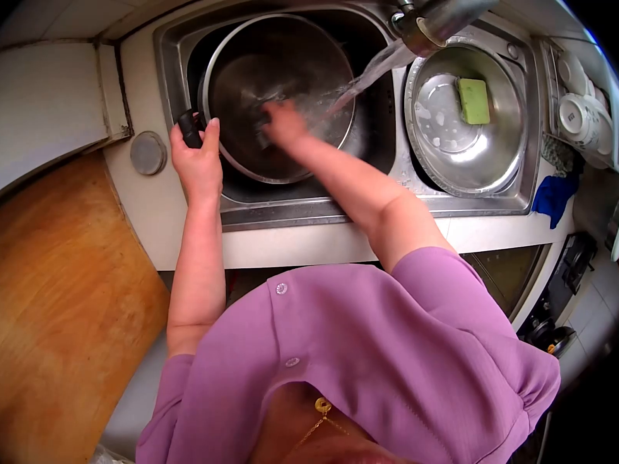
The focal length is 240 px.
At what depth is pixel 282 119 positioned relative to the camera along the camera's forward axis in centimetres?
40.2

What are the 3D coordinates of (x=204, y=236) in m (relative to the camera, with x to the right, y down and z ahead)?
(-0.142, 0.005, 0.302)

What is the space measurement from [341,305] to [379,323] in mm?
45

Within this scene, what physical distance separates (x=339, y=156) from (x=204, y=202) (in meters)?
0.21

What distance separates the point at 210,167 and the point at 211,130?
5.4 cm

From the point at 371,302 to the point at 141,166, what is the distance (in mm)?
428

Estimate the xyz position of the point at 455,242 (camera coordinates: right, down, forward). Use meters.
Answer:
(0.310, 0.018, 0.433)

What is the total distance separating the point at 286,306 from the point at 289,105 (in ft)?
1.21

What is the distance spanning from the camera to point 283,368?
0.654 feet

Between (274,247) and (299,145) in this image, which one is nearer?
(299,145)

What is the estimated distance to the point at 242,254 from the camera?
17.81 inches

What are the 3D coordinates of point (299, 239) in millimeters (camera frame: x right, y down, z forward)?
(-18, 13, 435)

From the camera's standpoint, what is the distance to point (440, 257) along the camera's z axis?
20.6 cm

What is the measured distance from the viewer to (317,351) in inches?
8.26

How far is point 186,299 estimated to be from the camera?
0.982ft

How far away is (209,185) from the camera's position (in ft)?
0.94

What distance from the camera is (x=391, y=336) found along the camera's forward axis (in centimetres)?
15.7

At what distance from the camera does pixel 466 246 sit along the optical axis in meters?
0.44

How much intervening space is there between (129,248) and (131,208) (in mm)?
89
